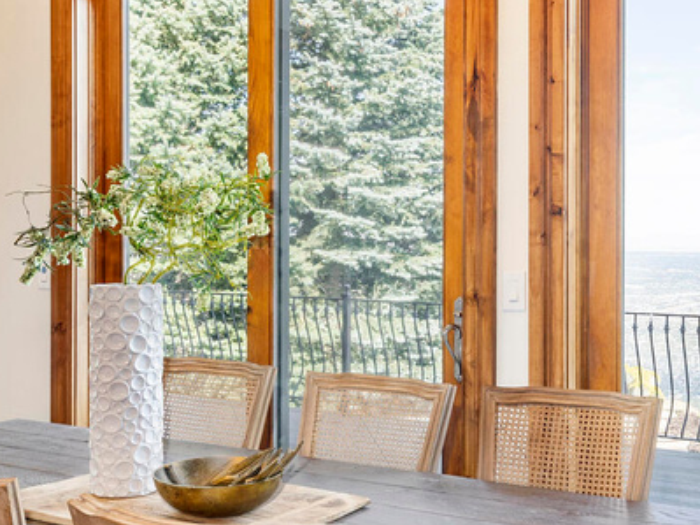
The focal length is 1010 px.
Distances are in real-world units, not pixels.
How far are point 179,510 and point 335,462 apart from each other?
0.65 meters

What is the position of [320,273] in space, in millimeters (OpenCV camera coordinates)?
(-95, 36, 3531)

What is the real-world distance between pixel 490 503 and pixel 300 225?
1727 millimetres

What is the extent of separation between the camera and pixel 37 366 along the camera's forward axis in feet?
13.7

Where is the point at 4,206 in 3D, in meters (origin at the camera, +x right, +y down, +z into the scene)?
(-1.38, -0.23, 4.24)

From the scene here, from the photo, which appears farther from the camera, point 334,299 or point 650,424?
point 334,299

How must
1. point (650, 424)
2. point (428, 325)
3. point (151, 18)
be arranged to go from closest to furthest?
point (650, 424)
point (428, 325)
point (151, 18)

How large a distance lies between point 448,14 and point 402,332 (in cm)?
103

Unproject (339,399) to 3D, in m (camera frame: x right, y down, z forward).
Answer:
(-0.02, 0.35, 2.61)

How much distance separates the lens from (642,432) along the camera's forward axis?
2112mm

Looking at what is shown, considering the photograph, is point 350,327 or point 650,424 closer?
point 650,424

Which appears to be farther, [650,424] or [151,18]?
[151,18]

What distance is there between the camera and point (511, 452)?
229 cm

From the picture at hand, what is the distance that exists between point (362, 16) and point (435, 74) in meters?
0.36

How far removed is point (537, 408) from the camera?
227 centimetres

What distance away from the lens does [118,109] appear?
4111 millimetres

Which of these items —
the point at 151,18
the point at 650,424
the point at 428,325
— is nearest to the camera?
the point at 650,424

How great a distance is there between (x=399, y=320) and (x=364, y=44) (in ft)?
3.06

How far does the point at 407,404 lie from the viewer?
250 cm

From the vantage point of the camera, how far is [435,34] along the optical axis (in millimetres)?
3241

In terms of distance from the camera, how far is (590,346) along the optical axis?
9.80 feet

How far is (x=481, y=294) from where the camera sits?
3041 mm

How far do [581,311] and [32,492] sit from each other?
1.60m
